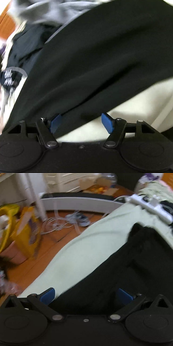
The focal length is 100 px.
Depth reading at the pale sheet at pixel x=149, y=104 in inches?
5.4 in
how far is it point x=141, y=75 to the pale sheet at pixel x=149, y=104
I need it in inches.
1.9 in
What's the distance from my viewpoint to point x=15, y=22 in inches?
36.3 in
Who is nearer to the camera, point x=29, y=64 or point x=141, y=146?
Point x=141, y=146
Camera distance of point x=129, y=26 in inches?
6.2 in
